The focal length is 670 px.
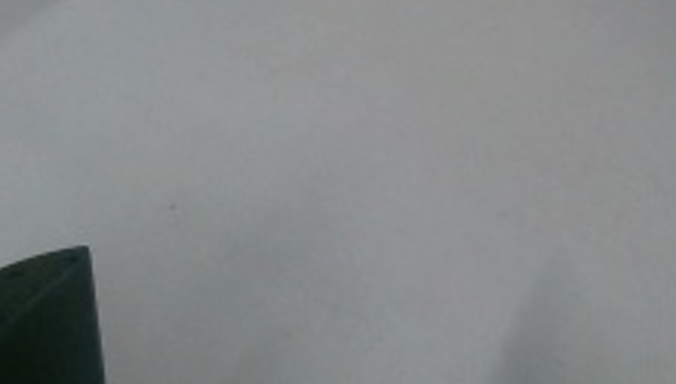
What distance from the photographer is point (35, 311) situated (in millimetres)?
72

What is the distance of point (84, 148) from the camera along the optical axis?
152mm

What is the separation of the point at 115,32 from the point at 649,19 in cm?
16.6

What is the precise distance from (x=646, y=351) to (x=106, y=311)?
110 mm

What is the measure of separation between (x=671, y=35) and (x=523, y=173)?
9.1 centimetres

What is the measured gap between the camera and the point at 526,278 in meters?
0.145

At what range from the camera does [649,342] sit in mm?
138

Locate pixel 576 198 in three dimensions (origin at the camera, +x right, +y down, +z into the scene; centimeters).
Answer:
(5.9, 0.2, 16.2)

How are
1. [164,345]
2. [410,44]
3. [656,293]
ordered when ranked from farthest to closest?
[410,44]
[656,293]
[164,345]

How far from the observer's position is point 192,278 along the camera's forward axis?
13.4 cm

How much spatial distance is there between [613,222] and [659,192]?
0.019m

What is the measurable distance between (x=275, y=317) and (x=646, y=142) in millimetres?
114

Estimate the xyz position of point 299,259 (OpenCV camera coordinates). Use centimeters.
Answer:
(-0.8, 1.4, 14.0)

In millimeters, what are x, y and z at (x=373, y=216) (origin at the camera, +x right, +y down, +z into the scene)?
(8, 6, 150)

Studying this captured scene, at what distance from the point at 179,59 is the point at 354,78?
4.6 centimetres

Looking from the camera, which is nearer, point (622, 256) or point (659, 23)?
point (622, 256)

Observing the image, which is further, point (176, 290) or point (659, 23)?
point (659, 23)

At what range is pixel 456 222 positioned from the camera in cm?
15.2

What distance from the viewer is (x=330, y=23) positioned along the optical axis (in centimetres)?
19.3

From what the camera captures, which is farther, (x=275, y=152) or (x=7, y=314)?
(x=275, y=152)

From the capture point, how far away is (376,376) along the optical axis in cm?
12.5

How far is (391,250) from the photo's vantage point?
14.5 centimetres

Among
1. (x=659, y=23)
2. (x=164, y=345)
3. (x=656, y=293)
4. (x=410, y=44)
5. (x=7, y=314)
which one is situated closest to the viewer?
(x=7, y=314)
